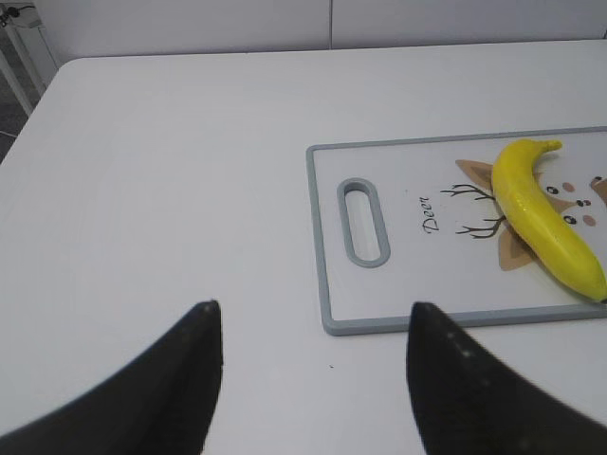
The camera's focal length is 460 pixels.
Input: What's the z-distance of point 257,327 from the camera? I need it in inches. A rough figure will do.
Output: ~15 in
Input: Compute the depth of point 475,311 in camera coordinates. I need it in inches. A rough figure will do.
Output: ~15 in
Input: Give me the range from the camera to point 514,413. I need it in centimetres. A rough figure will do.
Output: ~7 cm
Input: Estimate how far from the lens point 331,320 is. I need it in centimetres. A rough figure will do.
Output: ~38 cm
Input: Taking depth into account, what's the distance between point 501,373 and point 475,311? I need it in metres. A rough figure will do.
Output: ~0.32 m
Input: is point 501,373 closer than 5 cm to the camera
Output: no
